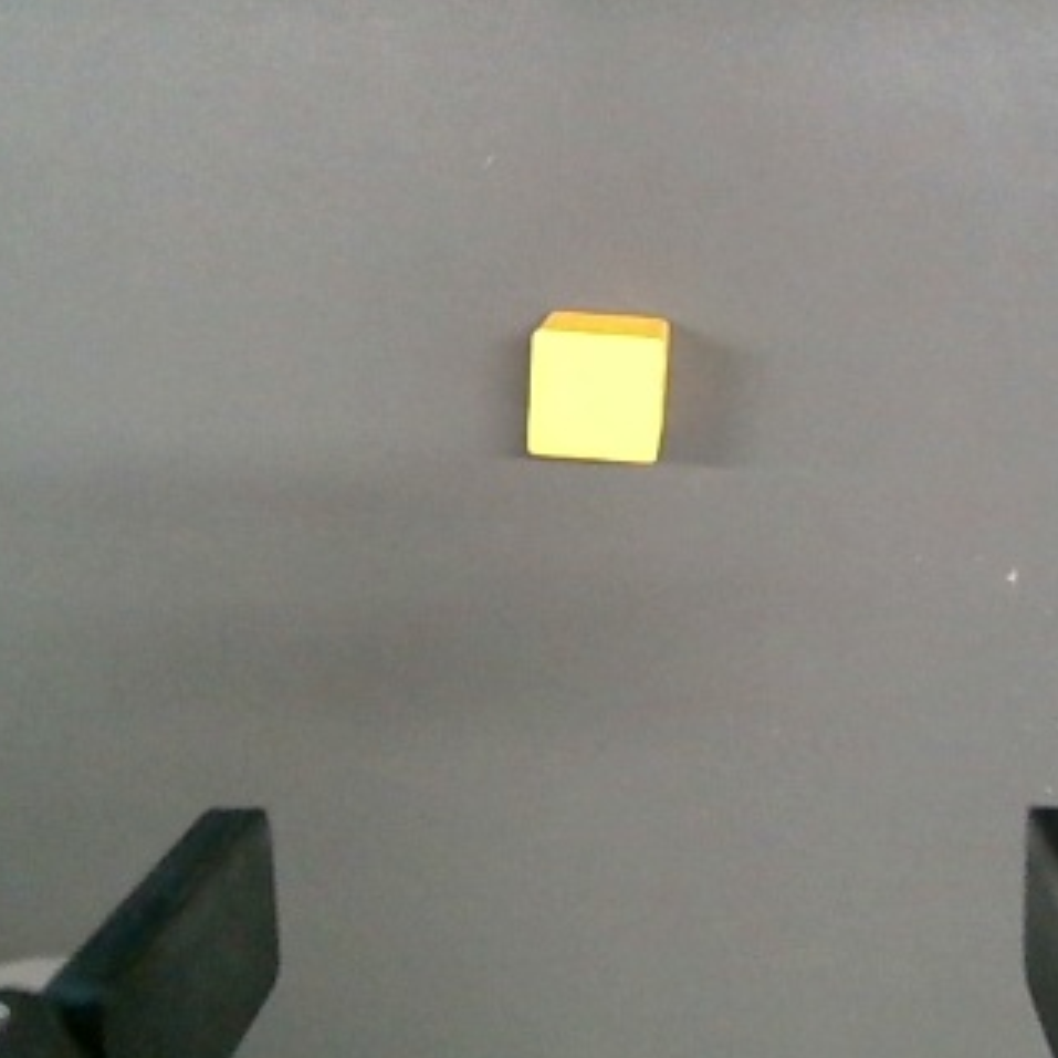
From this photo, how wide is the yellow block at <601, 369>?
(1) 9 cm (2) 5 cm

(2)

